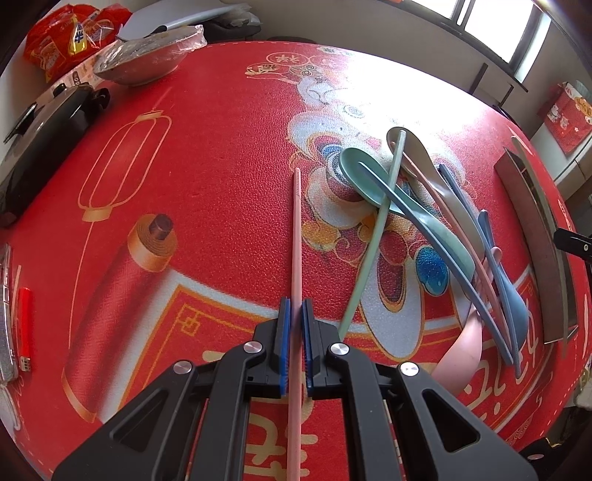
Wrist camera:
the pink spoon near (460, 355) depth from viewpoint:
107 mm
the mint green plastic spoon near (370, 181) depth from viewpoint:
158 mm
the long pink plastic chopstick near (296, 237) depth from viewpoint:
147 mm
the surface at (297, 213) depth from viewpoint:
155 mm
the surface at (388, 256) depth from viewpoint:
150 mm
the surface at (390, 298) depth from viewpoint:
137 mm
